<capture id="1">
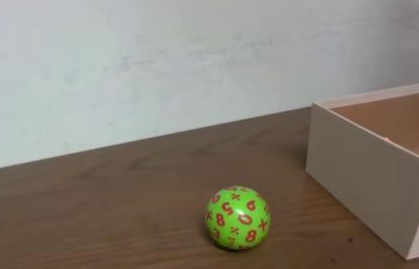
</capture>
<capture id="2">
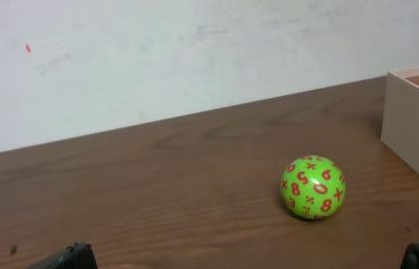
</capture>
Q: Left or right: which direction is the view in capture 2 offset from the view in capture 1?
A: Left.
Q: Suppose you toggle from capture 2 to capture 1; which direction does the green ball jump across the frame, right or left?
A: Left.
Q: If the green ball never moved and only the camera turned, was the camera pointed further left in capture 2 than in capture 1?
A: Yes.
